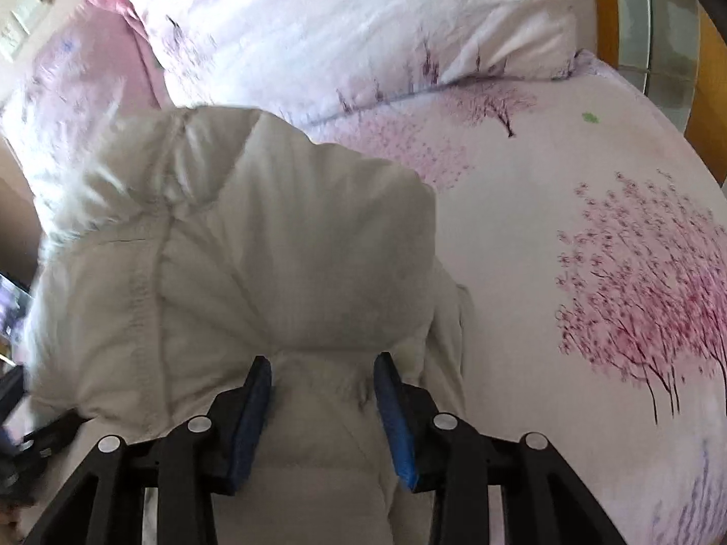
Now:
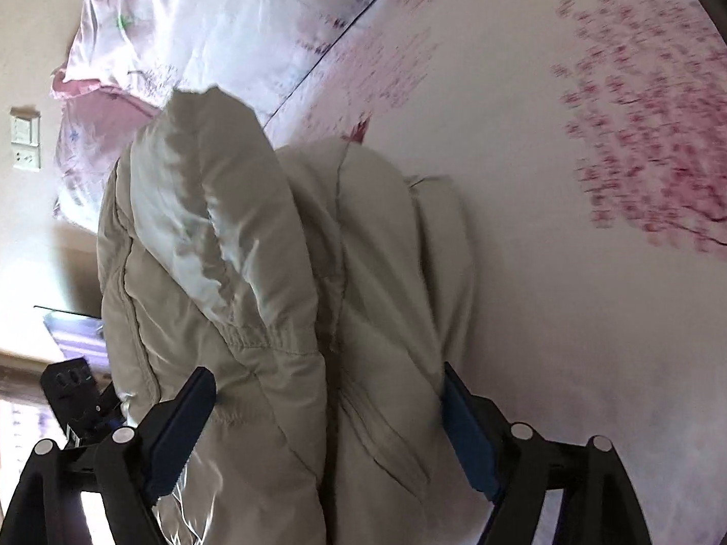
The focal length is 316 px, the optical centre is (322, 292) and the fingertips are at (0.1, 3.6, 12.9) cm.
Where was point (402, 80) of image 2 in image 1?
[427, 180]
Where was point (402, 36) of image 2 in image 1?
[437, 141]
